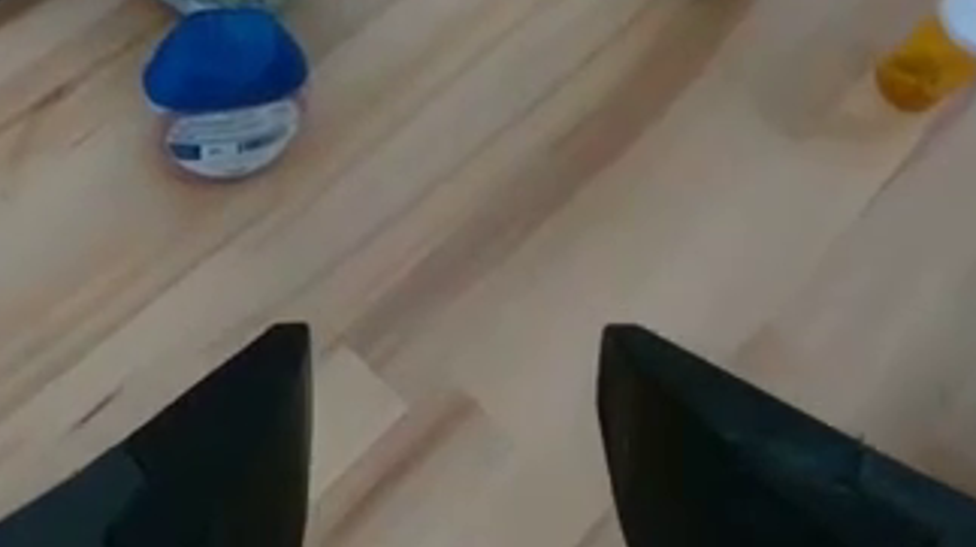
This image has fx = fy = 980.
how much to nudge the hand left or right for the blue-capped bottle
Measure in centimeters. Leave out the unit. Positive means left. +7.3
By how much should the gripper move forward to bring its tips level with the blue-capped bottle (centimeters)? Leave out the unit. 30.1
